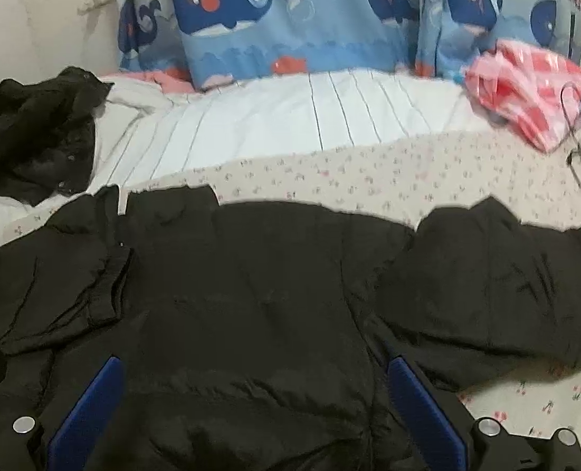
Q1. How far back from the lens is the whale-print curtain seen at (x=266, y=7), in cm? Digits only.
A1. 75.4

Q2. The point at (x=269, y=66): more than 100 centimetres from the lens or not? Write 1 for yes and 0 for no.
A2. 0

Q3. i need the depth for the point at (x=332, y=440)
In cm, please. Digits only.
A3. 15.8

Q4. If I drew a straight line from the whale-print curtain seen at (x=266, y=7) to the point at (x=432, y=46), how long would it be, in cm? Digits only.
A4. 47.3

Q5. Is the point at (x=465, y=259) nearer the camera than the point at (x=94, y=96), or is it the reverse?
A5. point at (x=465, y=259)

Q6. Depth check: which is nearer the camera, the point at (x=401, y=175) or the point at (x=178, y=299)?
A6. point at (x=178, y=299)

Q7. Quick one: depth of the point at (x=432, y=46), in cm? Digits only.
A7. 75.0

